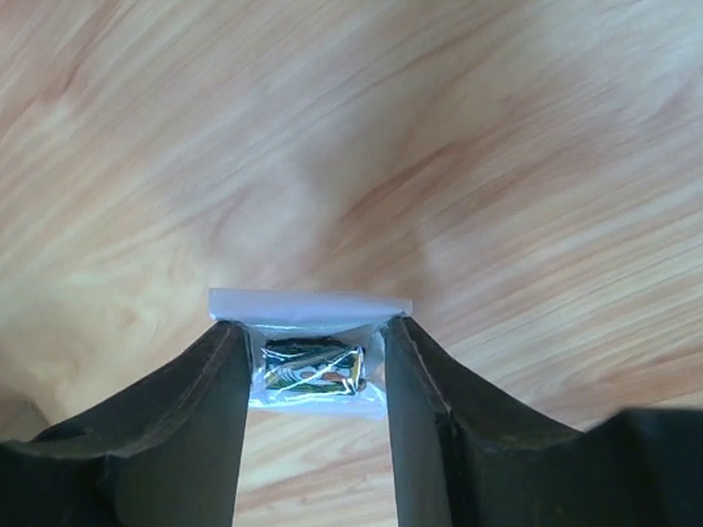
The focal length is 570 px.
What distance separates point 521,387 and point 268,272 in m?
0.095

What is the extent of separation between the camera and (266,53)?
0.512ft

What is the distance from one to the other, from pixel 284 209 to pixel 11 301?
140mm

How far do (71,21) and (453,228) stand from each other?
13.1 centimetres

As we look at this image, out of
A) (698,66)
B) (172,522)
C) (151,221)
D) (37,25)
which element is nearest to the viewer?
(172,522)

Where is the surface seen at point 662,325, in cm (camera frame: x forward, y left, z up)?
(17.3, -9.3, -1.8)

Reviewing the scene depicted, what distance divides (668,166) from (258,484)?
209 millimetres

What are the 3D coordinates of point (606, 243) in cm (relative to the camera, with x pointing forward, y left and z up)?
(16.4, -7.2, 0.6)

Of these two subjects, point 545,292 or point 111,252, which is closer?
point 545,292

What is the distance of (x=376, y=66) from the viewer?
15.2 centimetres

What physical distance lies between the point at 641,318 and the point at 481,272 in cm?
4.9

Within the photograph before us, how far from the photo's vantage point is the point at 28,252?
0.710ft

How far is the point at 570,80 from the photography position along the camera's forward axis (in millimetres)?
144

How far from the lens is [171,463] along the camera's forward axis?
7.1cm

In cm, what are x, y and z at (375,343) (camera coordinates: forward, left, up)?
(14.7, -0.6, -2.1)

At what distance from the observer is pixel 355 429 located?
226 millimetres

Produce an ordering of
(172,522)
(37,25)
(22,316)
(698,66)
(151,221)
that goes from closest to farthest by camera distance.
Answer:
(172,522) → (698,66) → (37,25) → (151,221) → (22,316)

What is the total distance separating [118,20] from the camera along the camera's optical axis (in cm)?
16.0

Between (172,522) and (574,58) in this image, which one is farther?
(574,58)

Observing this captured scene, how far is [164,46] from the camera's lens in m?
0.161

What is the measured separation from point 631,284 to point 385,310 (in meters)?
0.078

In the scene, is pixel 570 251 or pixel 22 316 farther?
pixel 22 316

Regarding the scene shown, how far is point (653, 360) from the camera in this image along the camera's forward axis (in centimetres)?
18.0
